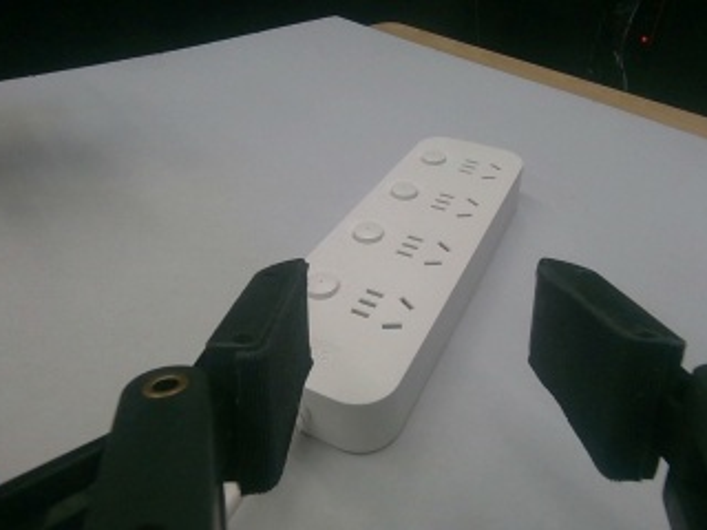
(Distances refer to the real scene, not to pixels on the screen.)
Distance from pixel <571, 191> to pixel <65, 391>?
Close to 30.6 centimetres.

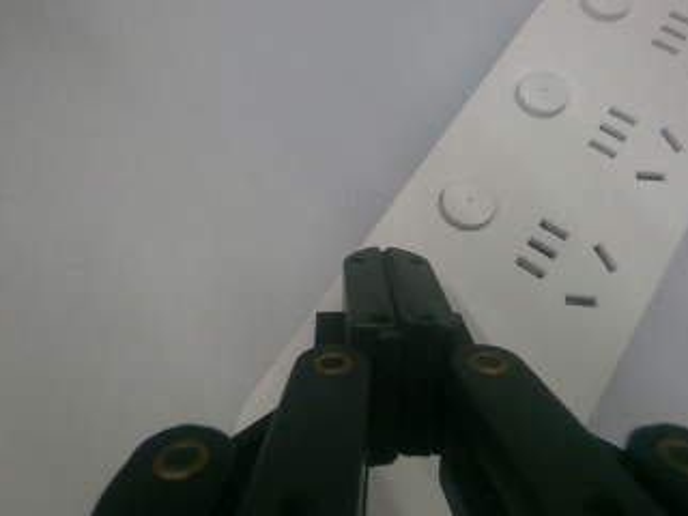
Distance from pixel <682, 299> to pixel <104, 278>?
Close to 18.5 centimetres.

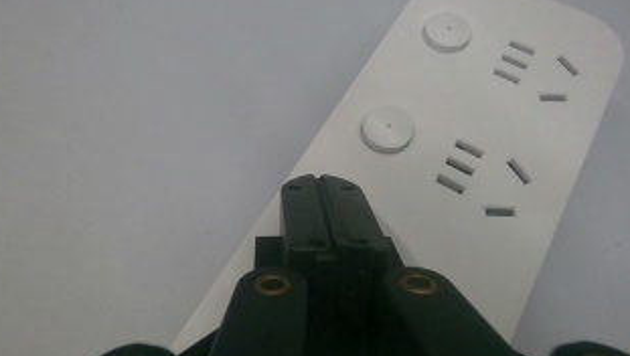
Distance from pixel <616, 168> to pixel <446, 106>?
Close to 7.6 centimetres.

